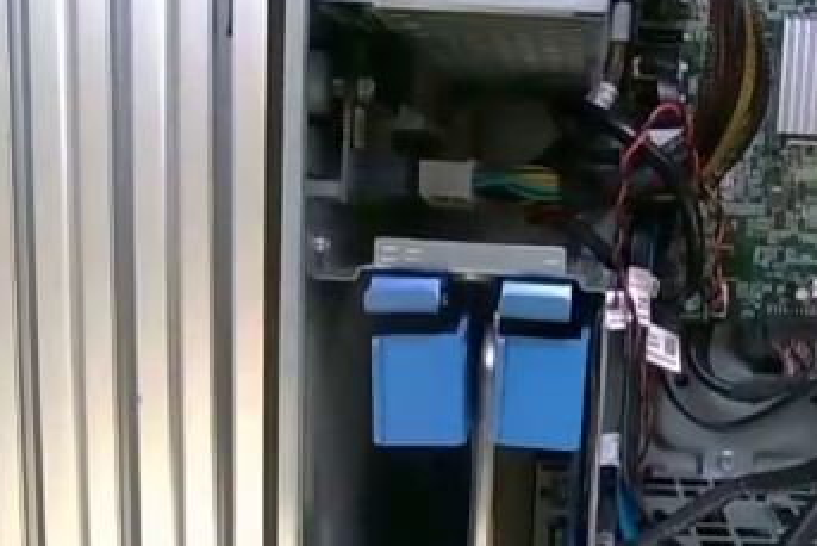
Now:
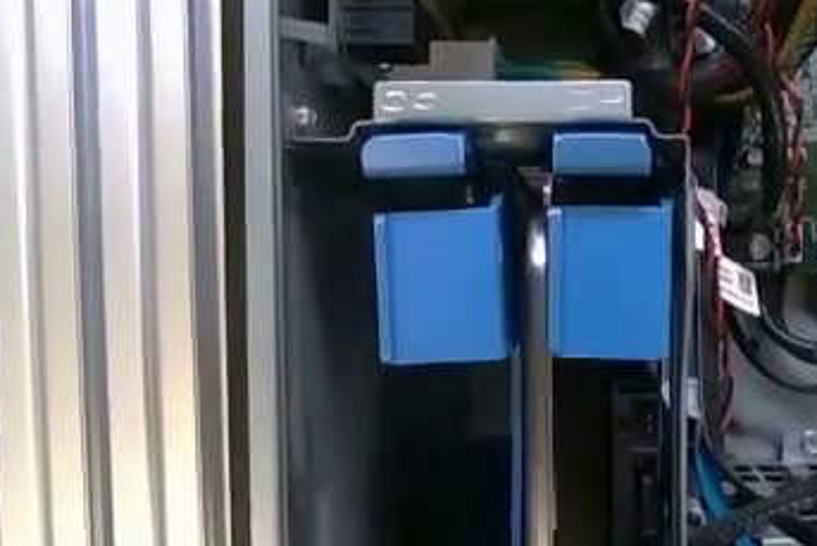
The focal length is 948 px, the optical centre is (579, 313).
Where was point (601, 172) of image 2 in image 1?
[534, 318]
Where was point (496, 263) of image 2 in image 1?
[460, 367]
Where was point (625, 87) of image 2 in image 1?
[560, 252]
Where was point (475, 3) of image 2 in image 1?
[458, 87]
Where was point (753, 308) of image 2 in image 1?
[676, 366]
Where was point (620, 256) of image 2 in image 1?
[546, 375]
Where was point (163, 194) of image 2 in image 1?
[187, 222]
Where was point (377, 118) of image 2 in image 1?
[377, 263]
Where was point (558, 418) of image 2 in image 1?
[501, 486]
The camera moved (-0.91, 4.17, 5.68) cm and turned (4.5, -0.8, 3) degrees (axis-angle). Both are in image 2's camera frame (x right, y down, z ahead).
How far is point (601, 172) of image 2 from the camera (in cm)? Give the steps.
Same point in image 1: (534, 318)
Lens distortion: small
Without the rotation = (534, 318) rotated by (-4.5, 0.8, -3) degrees = (549, 395)
Shift in y = 395 - 172 = 223 px
Pixels from centre = 395 - 313 = 82 px
Depth = (focal length · move down - pixels from centre · move ahead) / shift = (948 · 4.17 - 82 · 5.68) / 223 = (3953.16 - 465.76) / 223 = 3487.4 / 223 = 15.6 cm
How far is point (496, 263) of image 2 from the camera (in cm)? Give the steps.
Same point in image 1: (460, 367)
Lens distortion: small
Without the rotation = (460, 367) rotated by (-4.5, 0.8, -3) degrees = (478, 448)
Shift in y = 448 - 263 = 185 px
Pixels from centre = 448 - 313 = 135 px
Depth = (focal length · move down - pixels from centre · move ahead) / shift = (948 · 4.17 - 135 · 5.68) / 185 = (3953.16 - 766.8) / 185 = 3186.36 / 185 = 17.2 cm
